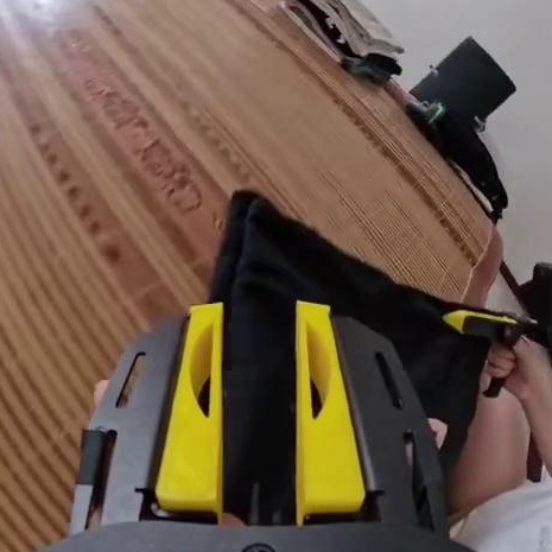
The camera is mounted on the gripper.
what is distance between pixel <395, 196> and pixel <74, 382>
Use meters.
0.558
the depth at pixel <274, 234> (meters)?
0.314
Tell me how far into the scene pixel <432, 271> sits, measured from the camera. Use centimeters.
51.3
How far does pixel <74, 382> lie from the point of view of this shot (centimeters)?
17.4
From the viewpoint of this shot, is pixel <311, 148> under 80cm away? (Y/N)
Y
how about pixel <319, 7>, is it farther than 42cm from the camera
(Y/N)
Y
